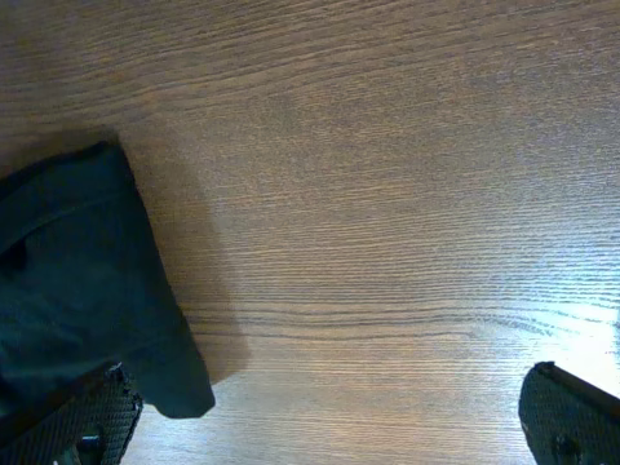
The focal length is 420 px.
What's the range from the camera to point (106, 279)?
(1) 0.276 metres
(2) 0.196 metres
1
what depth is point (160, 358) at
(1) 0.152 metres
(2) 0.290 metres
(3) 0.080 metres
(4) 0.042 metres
2
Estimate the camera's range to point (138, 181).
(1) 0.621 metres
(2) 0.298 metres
2
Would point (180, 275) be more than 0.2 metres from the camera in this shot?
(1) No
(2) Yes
2
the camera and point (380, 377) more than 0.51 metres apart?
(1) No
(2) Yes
1
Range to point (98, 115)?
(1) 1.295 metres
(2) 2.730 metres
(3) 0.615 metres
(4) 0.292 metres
4
